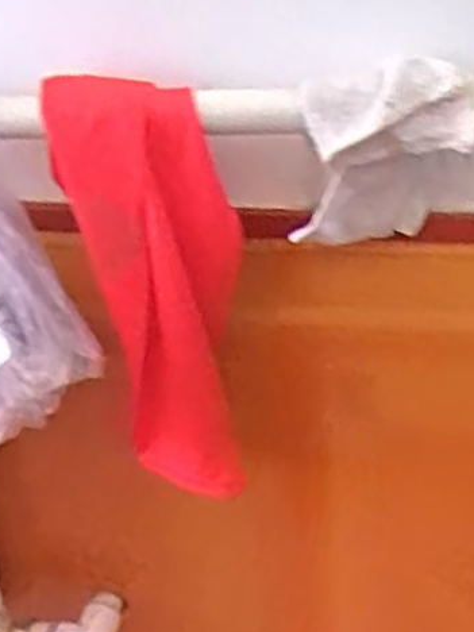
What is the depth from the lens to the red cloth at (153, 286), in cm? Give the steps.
Opposite edges: (111, 76), (235, 493)
Physical size across the view: about 34.0 cm
Apparent size = sqrt((235 - 111)^2 + (493 - 76)^2) = 435 px
Focal length: about 890 px
Depth = focal length * physical size / apparent size = 890 * 34.0 / 435 = 69.6 cm
